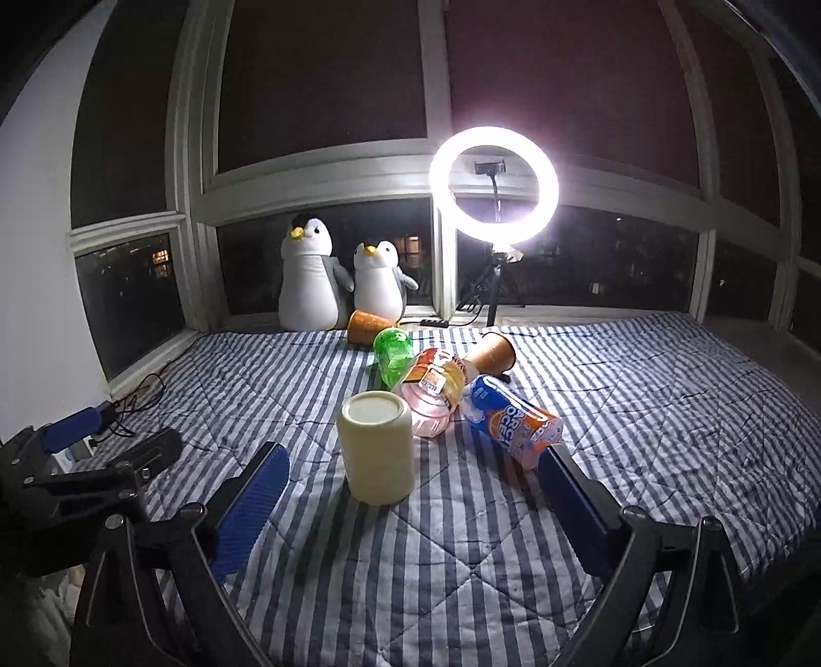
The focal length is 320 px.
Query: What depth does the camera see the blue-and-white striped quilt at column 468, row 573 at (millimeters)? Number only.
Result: 223
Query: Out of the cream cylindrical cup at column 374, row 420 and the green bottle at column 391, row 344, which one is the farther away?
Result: green bottle
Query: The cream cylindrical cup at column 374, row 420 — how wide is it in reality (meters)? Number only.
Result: 0.068
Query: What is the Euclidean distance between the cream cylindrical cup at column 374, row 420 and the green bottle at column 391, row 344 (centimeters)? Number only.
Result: 25.5
